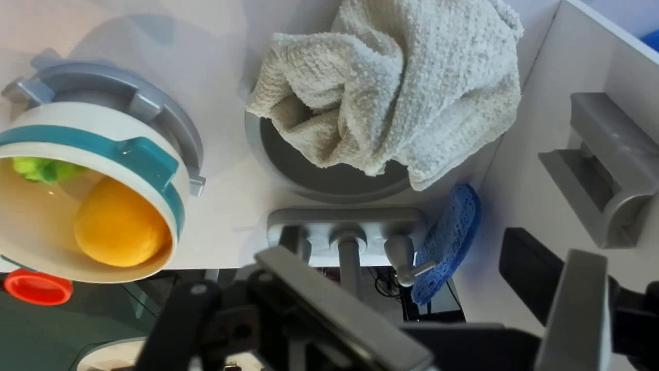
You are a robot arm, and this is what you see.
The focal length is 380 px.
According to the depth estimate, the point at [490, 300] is 13 inches from the camera.
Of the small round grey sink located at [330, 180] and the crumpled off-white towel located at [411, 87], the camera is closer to the crumpled off-white towel.
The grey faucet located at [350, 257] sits 14 inches from the camera.
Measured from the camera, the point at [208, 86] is 11 inches away.
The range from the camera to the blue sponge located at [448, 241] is 13 inches.
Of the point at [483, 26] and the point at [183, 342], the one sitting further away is the point at [483, 26].
